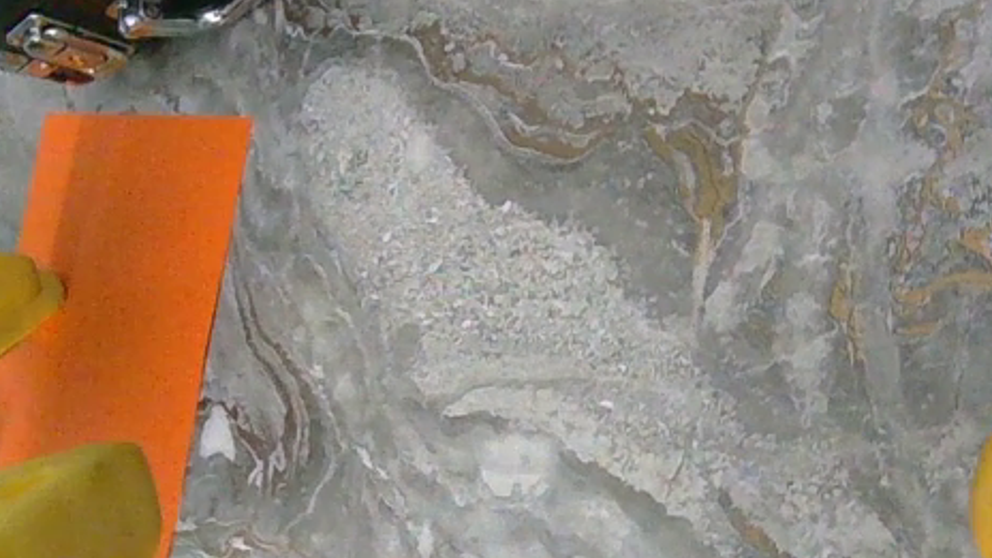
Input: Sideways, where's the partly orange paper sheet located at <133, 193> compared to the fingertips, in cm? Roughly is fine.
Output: Left by 18 centimetres
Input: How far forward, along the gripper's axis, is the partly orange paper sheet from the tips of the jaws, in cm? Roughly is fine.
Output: 24 centimetres
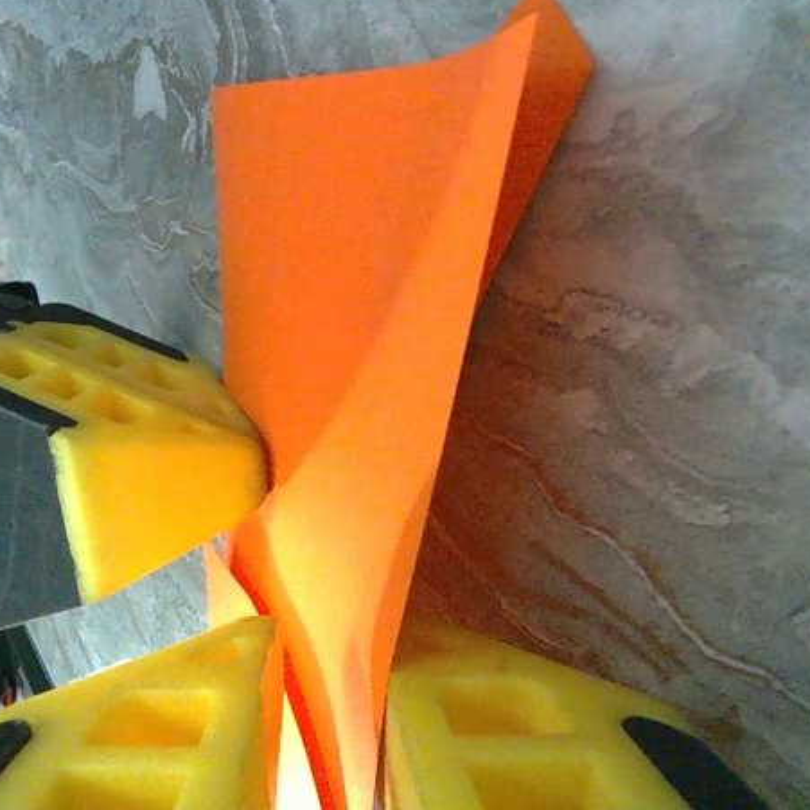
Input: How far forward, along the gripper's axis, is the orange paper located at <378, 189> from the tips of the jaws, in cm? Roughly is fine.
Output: 3 centimetres
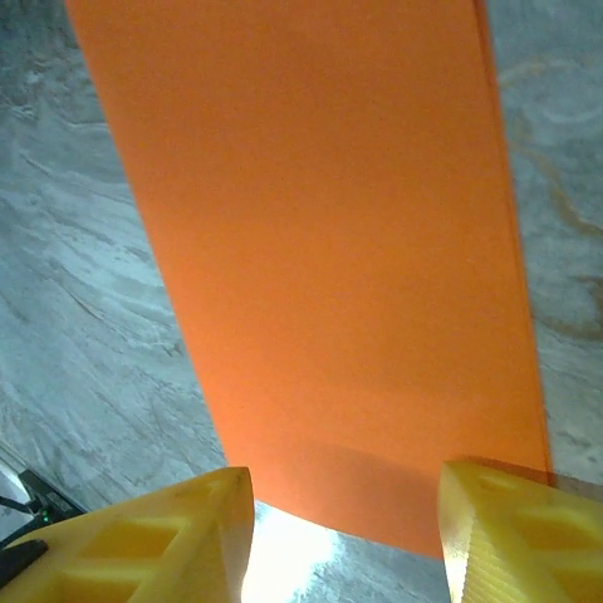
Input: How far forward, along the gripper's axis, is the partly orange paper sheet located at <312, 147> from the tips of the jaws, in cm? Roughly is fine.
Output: 2 centimetres
